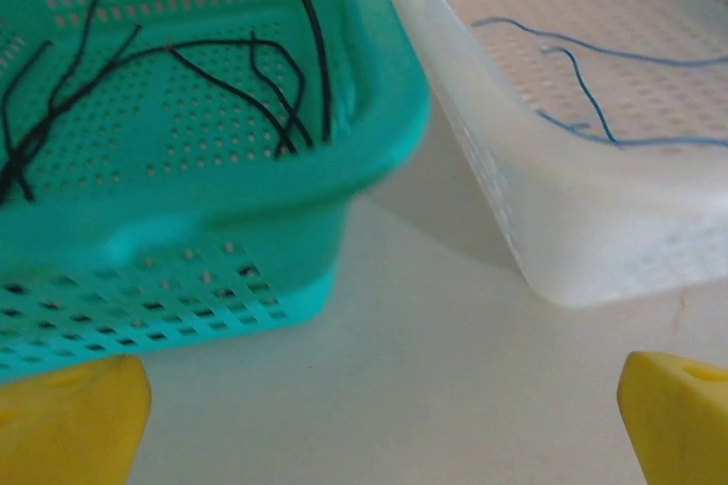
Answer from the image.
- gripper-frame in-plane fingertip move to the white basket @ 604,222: 51 mm right, then 21 mm up
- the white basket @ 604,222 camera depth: 107 mm
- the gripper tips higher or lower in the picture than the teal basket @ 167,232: lower
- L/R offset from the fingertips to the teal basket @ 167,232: 39 mm left
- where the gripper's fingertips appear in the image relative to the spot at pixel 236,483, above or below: above
